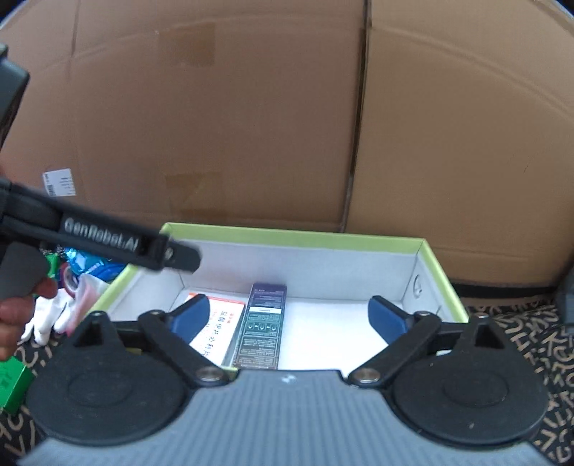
Question: How far off is pixel (108, 277) from whoever took this picture? No need to be exact.
Answer: About 25 centimeters

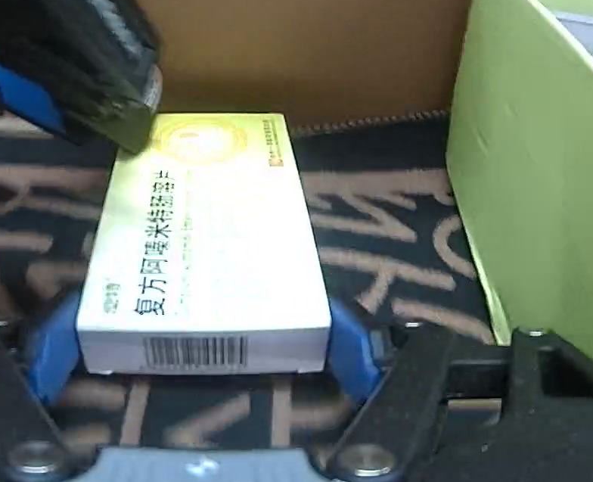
Question: How far off is pixel (251, 200) from whoever took this picture? No need to be exact.
Answer: About 14 centimeters

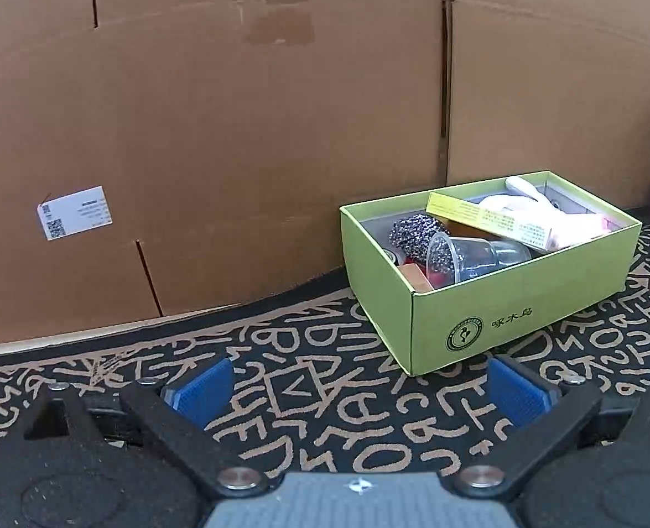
Question: How far off is pixel (619, 307) from whoever took this picture? No need to be exact.
Answer: About 36 centimeters

